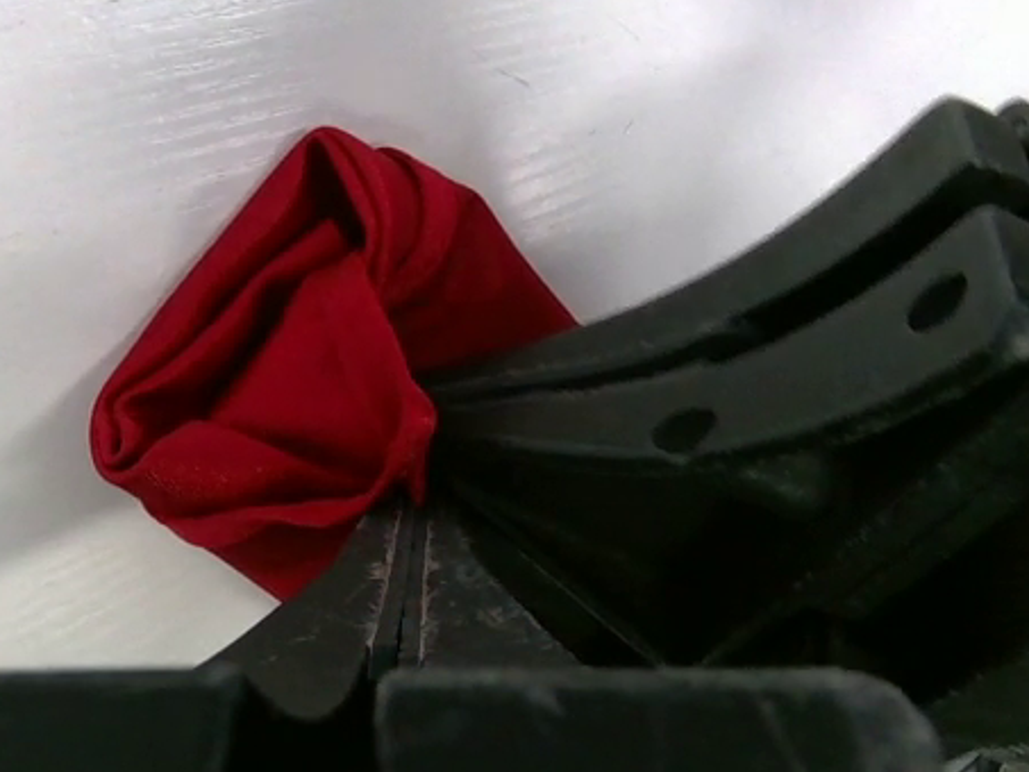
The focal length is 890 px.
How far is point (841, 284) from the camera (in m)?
0.11
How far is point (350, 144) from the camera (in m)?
0.15
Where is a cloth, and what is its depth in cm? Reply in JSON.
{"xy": [262, 409], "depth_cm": 14.9}
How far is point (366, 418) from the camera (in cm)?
14.4
